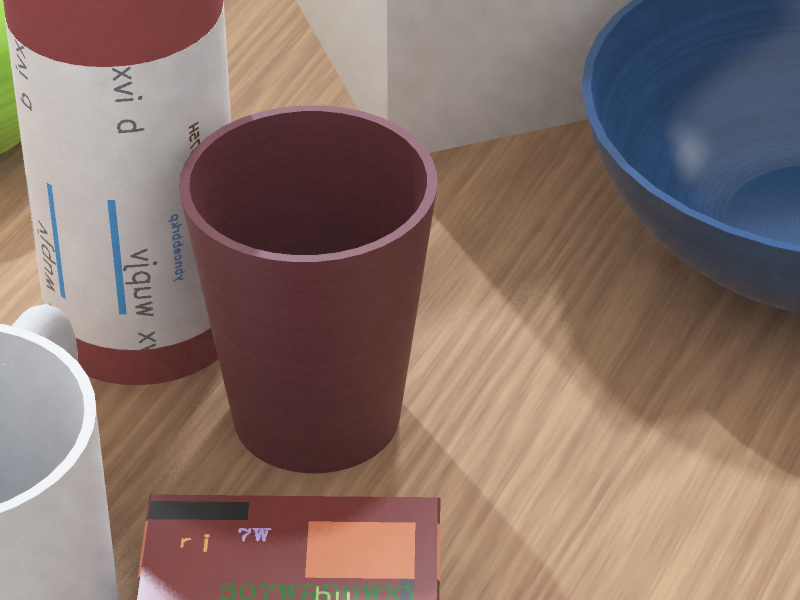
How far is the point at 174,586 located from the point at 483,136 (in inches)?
10.20

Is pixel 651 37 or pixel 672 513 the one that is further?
pixel 651 37

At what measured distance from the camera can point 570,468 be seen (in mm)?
722

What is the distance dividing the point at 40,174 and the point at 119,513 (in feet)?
0.343

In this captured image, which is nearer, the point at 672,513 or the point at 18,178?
the point at 672,513

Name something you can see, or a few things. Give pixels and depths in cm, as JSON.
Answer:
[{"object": "cup", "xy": [311, 313], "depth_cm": 66.8}]

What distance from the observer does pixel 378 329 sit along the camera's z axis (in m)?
0.683

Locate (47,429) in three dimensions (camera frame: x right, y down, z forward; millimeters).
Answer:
(-99, 36, 661)

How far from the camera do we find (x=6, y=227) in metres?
0.813

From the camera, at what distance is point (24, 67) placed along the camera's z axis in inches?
27.05

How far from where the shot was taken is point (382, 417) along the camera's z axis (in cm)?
71.5

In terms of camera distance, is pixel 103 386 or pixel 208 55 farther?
pixel 103 386

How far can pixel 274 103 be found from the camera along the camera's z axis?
34.20 inches

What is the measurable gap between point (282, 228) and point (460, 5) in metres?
0.127

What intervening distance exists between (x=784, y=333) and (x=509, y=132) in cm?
13.9

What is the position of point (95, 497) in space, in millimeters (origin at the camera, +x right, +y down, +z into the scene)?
(-80, 52, 625)

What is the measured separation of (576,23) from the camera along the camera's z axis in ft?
2.727

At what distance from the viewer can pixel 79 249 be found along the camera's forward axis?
719 millimetres
